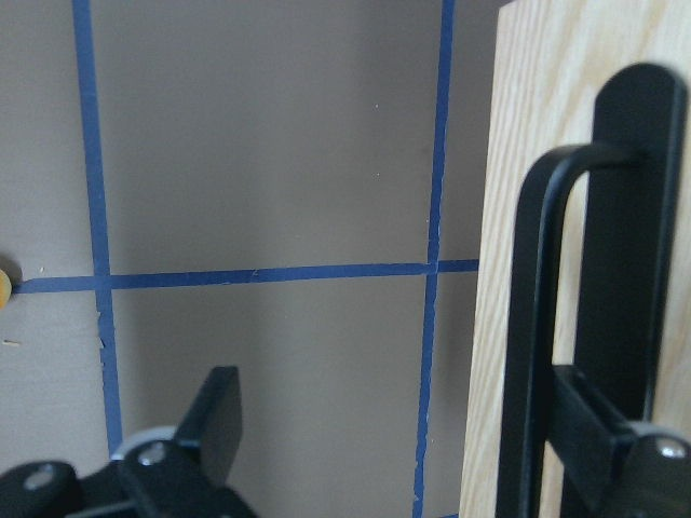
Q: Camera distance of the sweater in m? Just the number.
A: Not visible.
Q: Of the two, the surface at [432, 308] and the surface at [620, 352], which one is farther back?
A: surface at [432, 308]
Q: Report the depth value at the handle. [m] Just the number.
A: 0.131
